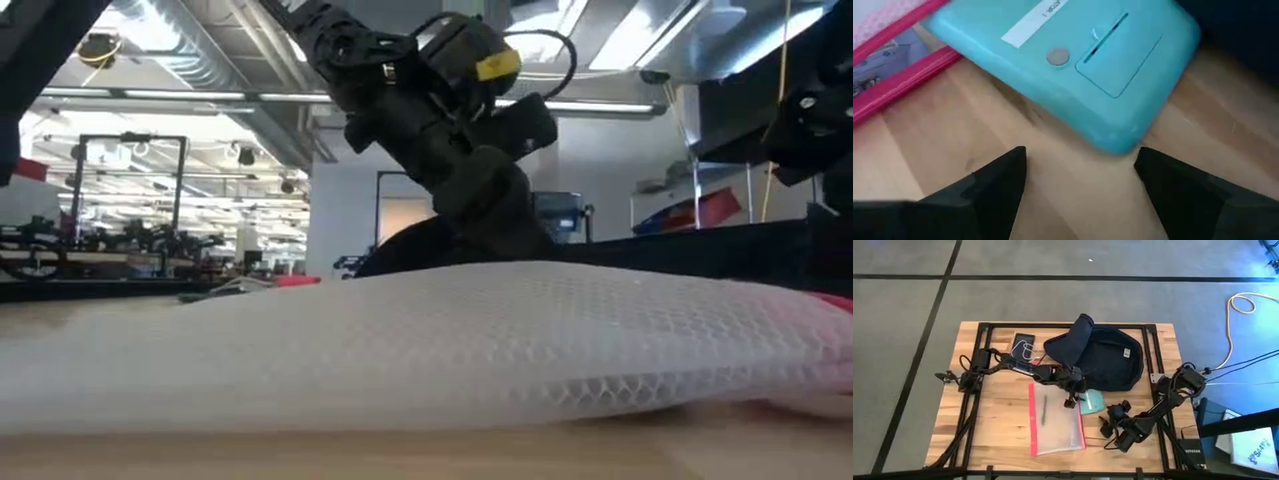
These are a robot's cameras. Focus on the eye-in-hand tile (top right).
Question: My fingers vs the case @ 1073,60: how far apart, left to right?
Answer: About 6 mm left, I think.

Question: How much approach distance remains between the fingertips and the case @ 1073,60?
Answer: 14 mm or so.

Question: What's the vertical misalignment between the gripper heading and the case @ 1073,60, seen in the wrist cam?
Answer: Roughly 45 mm up.

